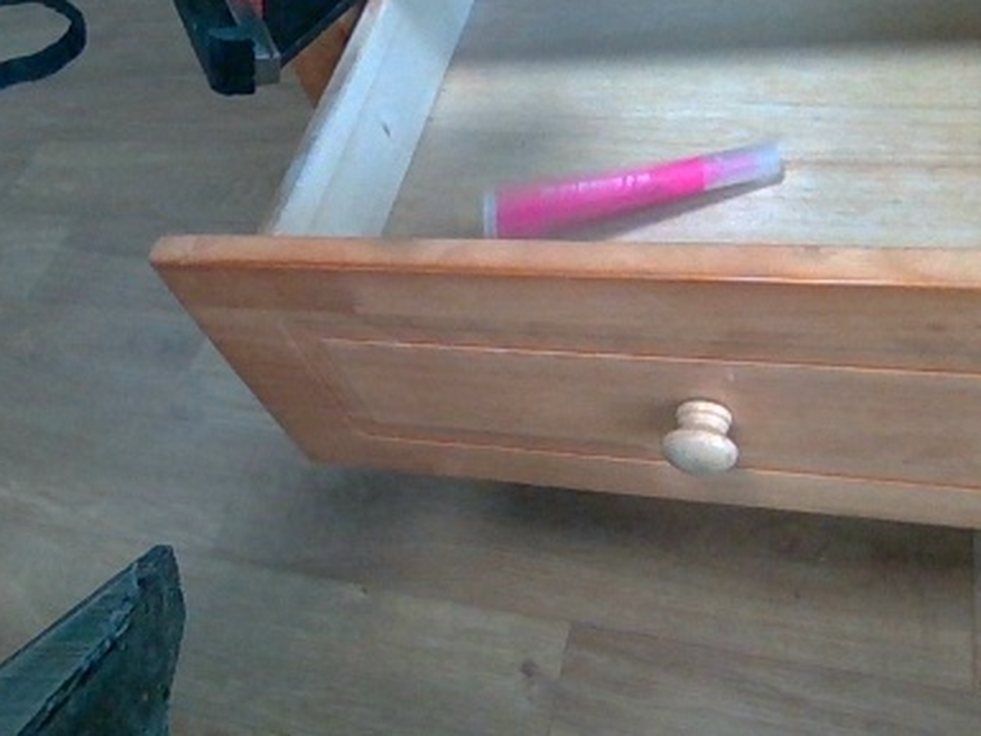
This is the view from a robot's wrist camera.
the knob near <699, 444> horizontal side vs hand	Right.
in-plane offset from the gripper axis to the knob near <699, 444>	Right: 56 mm / down: 118 mm.
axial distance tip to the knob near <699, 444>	188 mm.
